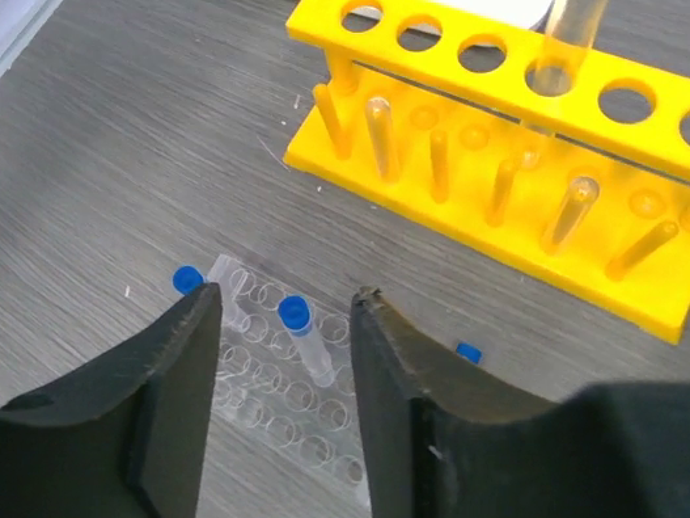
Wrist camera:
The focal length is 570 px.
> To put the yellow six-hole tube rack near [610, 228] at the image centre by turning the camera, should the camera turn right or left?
Right.
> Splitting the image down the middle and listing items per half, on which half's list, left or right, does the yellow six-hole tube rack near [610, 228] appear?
Right.
